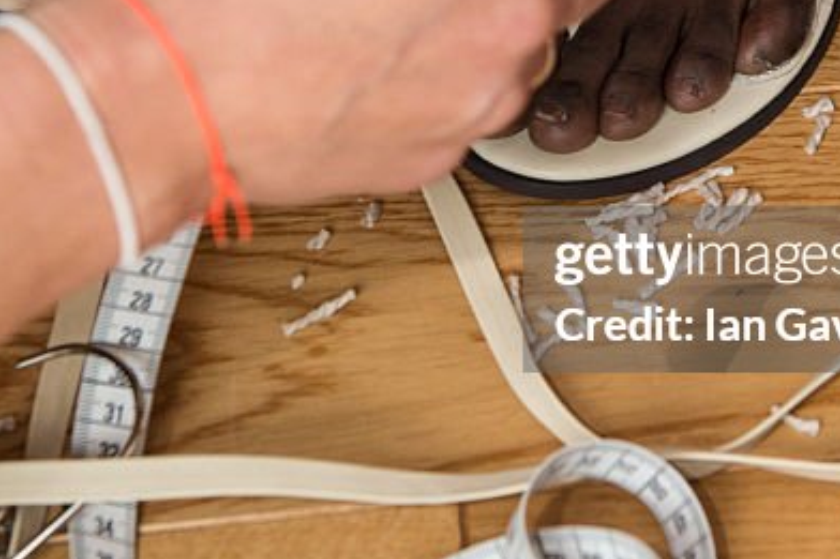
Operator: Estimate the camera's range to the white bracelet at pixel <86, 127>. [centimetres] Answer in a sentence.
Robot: The white bracelet at pixel <86, 127> is at a depth of 68.5 cm.
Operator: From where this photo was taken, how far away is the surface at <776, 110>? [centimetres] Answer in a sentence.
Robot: The camera sees the surface at <776, 110> at a depth of 91.2 cm.
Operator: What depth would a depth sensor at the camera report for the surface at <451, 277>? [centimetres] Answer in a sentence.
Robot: The depth of the surface at <451, 277> is 89.0 cm.
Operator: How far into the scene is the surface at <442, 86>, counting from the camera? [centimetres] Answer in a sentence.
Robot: From the viewpoint of this photo, the surface at <442, 86> is 70.7 cm away.
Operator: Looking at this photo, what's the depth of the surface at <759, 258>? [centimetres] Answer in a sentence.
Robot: From the lens, the surface at <759, 258> is about 89.1 cm away.
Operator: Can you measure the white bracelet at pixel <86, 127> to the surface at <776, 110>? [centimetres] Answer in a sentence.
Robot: The straight-line distance between the white bracelet at pixel <86, 127> and the surface at <776, 110> is 27.4 cm.
